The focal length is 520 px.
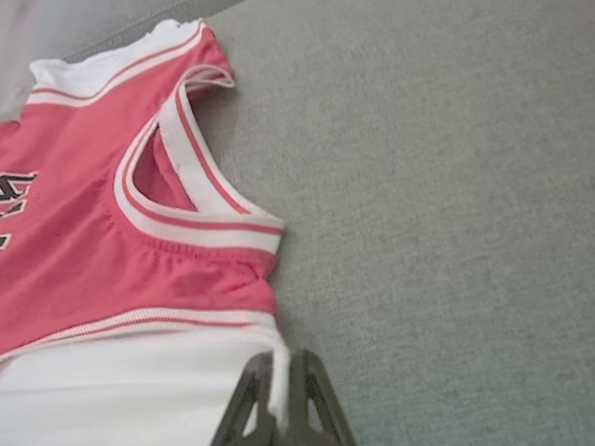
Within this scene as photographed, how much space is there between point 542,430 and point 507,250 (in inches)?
2.88

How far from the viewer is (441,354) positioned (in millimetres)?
193

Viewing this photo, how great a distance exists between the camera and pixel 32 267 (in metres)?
0.271

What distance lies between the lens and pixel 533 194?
8.79 inches

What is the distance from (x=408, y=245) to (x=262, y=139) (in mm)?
113

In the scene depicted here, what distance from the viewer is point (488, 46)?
0.951 feet

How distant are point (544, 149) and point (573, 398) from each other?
0.112m

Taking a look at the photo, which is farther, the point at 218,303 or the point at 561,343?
the point at 218,303

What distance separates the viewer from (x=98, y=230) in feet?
0.898

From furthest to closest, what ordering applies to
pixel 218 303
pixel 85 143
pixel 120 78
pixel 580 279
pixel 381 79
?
pixel 120 78 > pixel 85 143 > pixel 381 79 > pixel 218 303 > pixel 580 279

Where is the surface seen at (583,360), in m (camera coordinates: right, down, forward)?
(0.100, 0.047, 0.177)

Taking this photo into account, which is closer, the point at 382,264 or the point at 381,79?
the point at 382,264

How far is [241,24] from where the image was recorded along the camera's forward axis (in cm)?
40.7

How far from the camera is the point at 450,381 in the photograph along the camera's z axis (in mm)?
186

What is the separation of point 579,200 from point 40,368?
0.210 meters

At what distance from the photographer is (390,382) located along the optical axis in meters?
0.192

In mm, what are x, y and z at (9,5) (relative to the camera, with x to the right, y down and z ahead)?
(-1024, -765, 1957)
